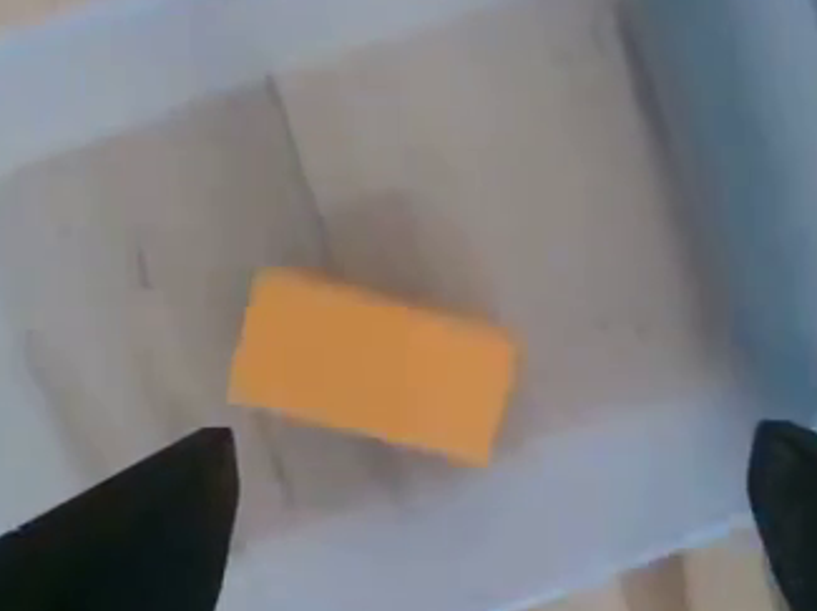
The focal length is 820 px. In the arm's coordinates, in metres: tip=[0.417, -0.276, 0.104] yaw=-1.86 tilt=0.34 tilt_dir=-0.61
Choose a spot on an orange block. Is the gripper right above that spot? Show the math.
Orange block: pixel (370, 368)
Going straight down, the gripper lands at: (425, 392)
Error right in the image ≈ -0.012 m
Error up in the image ≈ 0.006 m
Image right, in the arm's axes = (cos(yaw), sin(yaw)) = (cos(-1.86), sin(-1.86)) = (-0.285, -0.958)
Image up, in the arm's axes = (-sin(yaw), cos(yaw)) = (0.958, -0.285)
Move = error right × image right + error up × image up = -0.012 × (-0.285, -0.958) + 0.006 × (0.958, -0.285) = (0.009, 0.010) m
New position = tip + move = (0.417, -0.276) + (0.009, 0.010) = (0.426, -0.266) m
Length of the move = √(0.009² + 0.010²) = 0.013 m
Lined up (within 0.02 m)? 0.013 < 0.02, so yes
